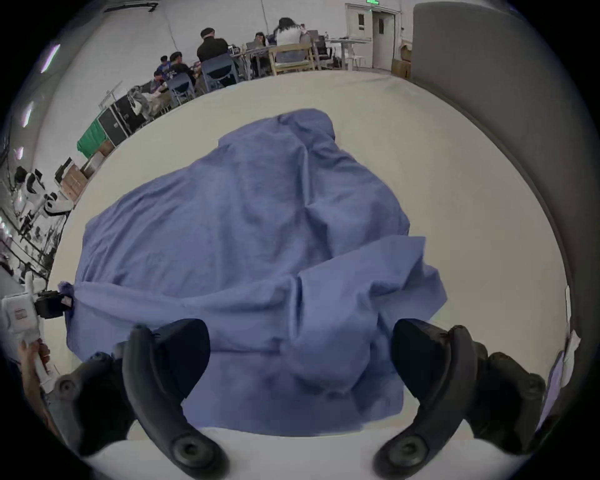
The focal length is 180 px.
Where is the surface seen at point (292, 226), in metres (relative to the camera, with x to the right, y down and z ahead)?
(-0.007, -0.015, 0.185)

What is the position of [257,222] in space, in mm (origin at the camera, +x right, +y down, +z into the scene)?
(-45, -19, 187)

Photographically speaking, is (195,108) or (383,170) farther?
(195,108)

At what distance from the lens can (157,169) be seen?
30.2 centimetres

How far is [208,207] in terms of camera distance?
0.661 feet

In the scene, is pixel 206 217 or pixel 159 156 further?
pixel 159 156

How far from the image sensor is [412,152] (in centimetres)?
22.3

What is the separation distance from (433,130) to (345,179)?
289mm

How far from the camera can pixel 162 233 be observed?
19.7 centimetres

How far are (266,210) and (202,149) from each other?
25.0cm

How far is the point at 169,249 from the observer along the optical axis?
188 mm

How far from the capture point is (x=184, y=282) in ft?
0.56

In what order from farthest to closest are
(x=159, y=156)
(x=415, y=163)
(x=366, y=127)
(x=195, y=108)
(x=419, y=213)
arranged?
(x=195, y=108) > (x=159, y=156) > (x=366, y=127) > (x=415, y=163) > (x=419, y=213)

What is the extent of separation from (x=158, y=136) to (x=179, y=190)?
53.6cm

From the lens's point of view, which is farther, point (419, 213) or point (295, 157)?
point (295, 157)

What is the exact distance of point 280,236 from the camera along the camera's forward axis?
0.592 feet

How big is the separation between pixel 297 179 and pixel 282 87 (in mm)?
523

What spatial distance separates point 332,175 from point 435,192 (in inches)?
5.71

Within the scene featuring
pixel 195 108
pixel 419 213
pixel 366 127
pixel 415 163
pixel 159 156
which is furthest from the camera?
pixel 195 108

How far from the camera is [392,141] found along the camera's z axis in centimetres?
23.9

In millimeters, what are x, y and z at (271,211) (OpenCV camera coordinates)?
(-30, -31, 190)

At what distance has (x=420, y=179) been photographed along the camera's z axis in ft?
0.65
